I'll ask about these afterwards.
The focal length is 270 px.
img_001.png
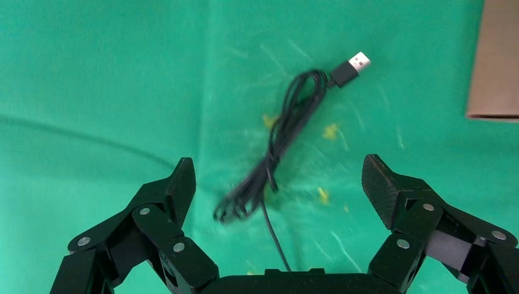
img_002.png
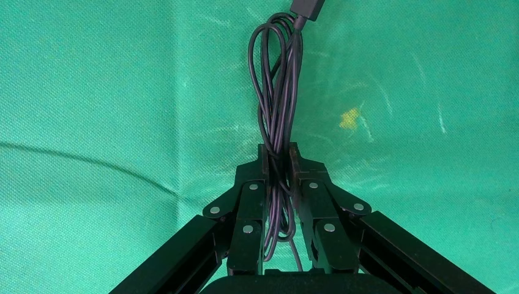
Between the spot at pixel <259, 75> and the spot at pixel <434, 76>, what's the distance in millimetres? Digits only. 122
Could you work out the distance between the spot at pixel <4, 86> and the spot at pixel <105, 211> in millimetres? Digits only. 87
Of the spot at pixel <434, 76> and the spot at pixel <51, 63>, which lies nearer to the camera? spot at pixel <51, 63>
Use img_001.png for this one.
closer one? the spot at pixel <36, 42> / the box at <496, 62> spot at pixel <36, 42>
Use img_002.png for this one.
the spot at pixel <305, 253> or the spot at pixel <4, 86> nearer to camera spot at pixel <4, 86>
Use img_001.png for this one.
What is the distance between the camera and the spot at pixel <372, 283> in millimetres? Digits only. 67
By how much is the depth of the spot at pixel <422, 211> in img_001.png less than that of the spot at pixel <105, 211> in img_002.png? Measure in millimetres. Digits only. 69
